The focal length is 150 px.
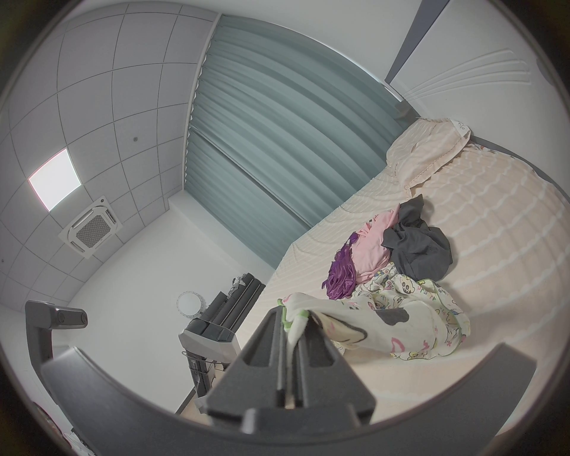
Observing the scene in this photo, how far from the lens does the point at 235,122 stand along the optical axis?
1.66m

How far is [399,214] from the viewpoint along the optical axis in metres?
0.44

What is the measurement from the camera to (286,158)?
5.528 ft

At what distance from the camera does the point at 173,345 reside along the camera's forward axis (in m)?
1.97

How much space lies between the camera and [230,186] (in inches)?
94.14

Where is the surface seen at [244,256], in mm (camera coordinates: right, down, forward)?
(-831, 593, 3133)

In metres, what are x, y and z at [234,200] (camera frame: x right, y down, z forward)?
(-0.853, -0.477, 2.557)

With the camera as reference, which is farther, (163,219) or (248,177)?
(163,219)

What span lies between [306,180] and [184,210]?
271.2cm

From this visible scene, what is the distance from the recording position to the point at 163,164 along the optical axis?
2.14 m

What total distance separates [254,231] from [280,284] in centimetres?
165.3

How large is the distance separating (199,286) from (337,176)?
3.08 m

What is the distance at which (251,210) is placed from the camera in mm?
2505

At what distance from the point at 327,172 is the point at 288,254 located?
104.7cm

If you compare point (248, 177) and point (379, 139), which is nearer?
point (379, 139)

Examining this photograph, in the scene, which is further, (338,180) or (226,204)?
(226,204)

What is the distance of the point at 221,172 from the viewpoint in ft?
7.52

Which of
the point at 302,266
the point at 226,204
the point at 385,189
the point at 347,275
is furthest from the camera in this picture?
the point at 226,204

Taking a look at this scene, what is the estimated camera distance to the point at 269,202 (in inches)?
87.04

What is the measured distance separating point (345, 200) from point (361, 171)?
1.242ft

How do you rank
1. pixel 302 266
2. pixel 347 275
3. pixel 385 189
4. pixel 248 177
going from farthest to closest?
1. pixel 248 177
2. pixel 302 266
3. pixel 385 189
4. pixel 347 275

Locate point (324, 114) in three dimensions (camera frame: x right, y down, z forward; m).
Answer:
(0.378, -1.079, 1.228)

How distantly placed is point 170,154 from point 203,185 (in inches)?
33.25
